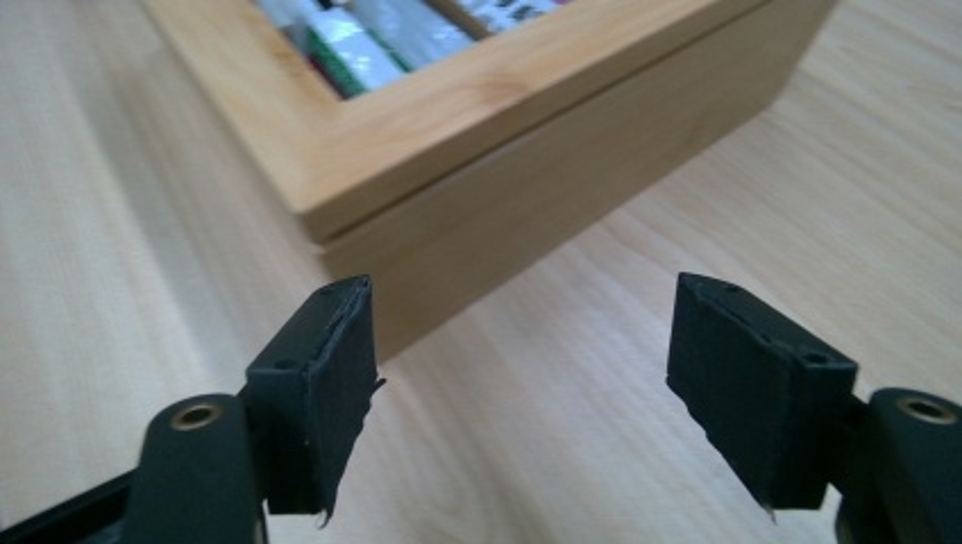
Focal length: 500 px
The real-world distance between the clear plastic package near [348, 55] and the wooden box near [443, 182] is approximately 2.1 in.
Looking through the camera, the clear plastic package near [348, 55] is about 5.5 in away.
